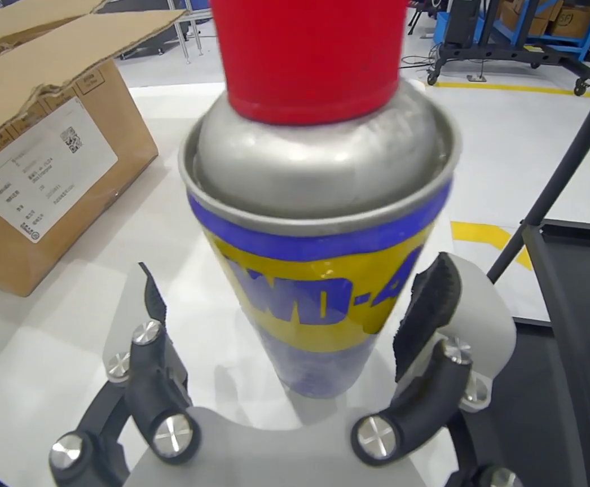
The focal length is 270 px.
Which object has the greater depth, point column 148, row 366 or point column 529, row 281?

Point column 529, row 281 is the more distant one.

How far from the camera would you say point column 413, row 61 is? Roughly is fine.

It's 230 cm away.

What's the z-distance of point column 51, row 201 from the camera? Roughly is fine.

Depth: 24 cm.

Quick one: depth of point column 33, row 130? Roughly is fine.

The depth is 22 cm.

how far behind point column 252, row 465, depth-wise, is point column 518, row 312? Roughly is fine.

About 77 cm.

